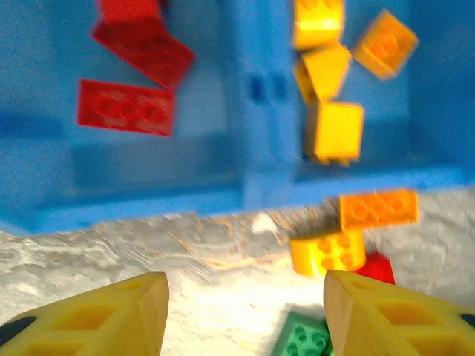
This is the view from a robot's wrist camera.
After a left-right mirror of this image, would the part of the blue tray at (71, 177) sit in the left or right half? right
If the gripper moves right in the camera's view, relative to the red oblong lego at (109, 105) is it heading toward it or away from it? away from it
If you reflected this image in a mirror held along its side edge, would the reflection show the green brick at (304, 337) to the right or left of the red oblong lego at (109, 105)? left
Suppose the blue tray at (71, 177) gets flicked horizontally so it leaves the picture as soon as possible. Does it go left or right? left
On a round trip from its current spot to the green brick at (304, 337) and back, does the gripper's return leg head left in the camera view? yes
